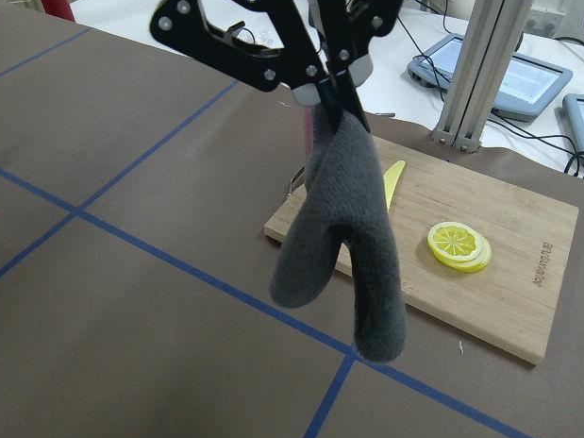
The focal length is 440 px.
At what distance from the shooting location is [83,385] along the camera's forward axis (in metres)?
0.42

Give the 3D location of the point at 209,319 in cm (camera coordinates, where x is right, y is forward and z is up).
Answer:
(-8.8, 46.9, -10.8)

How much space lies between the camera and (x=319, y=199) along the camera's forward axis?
220mm

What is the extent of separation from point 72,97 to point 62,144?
137 millimetres

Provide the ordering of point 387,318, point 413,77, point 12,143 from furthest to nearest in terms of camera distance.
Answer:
point 413,77 → point 12,143 → point 387,318

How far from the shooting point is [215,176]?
0.62 meters

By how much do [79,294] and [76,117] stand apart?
0.36 m

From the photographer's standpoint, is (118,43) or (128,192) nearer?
(128,192)

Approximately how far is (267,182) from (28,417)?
0.38 m

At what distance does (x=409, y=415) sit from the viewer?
1.316ft

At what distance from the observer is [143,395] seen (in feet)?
1.36

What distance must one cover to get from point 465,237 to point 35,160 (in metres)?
0.61

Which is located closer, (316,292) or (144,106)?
(316,292)

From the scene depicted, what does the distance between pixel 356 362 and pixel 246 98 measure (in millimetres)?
499

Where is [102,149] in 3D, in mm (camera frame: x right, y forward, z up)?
(-289, 665, 106)

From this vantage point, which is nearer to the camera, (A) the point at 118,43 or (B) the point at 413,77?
(A) the point at 118,43

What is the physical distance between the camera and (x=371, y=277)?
227 mm

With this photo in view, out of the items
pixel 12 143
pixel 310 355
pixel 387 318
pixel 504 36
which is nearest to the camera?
pixel 387 318

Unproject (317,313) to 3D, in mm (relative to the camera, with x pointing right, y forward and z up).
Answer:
(28, 473, -103)

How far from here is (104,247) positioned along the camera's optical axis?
0.54m

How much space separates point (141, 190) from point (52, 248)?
13.4 cm

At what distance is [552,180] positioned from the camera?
61.2 centimetres

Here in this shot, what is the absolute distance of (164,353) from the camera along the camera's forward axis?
1.454 feet
